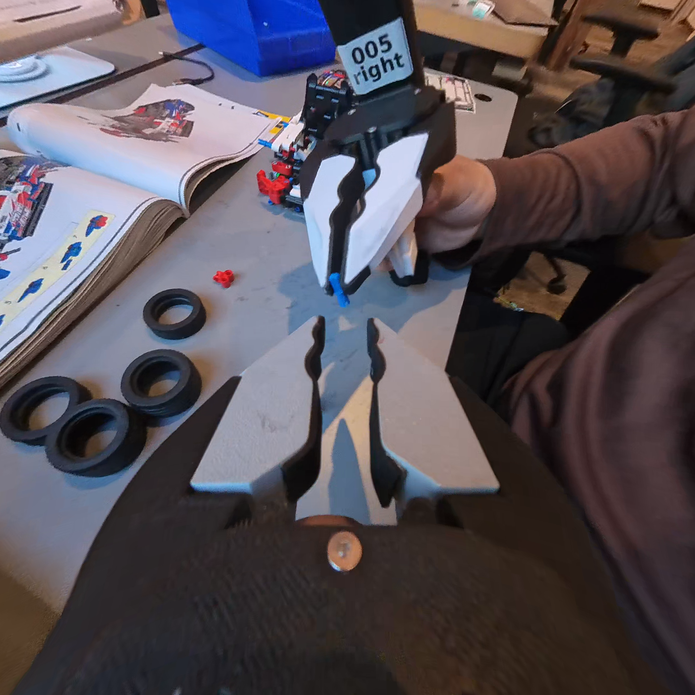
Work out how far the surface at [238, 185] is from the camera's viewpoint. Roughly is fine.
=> 34 centimetres
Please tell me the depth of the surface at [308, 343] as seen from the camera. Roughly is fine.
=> 11 centimetres
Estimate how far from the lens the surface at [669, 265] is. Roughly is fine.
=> 25 centimetres
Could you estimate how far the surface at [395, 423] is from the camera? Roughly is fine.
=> 8 centimetres
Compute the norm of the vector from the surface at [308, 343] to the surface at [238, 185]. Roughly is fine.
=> 32 centimetres
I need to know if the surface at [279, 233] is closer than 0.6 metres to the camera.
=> yes
